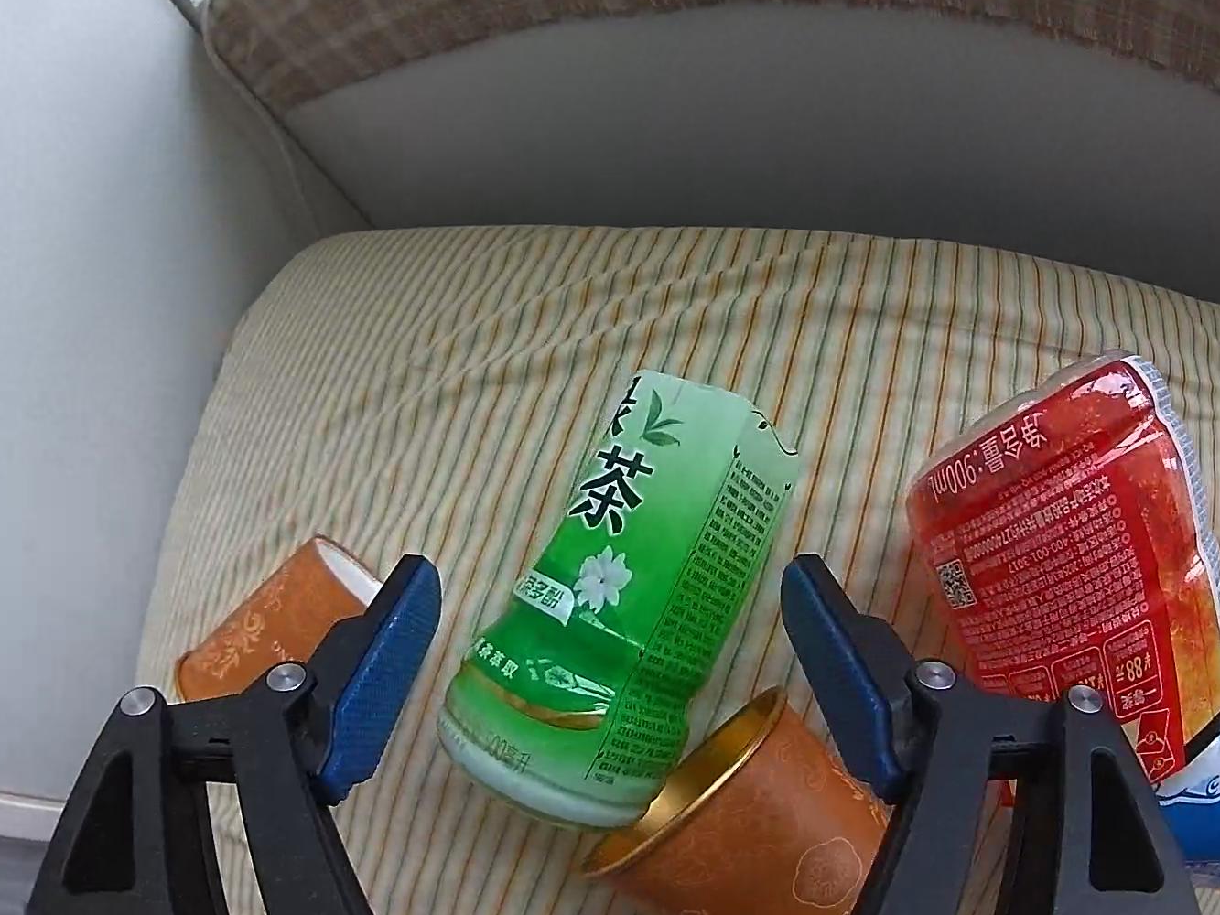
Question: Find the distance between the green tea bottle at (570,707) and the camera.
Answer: 0.114 m

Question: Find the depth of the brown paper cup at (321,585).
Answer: 0.161 m

